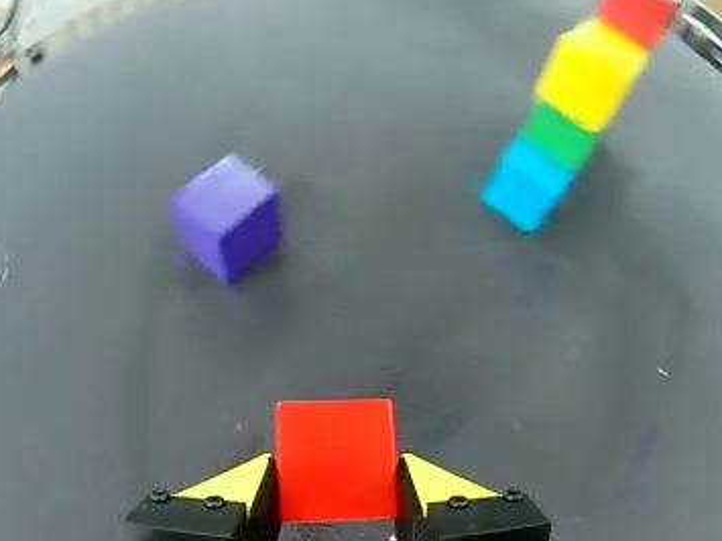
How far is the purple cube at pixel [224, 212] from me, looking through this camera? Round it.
14 cm

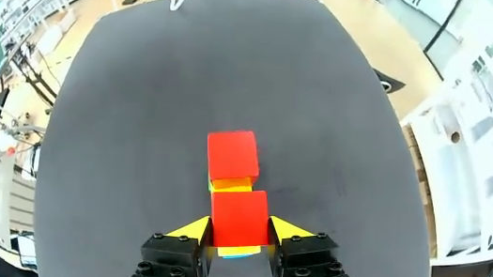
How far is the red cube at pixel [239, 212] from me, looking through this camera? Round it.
10 cm

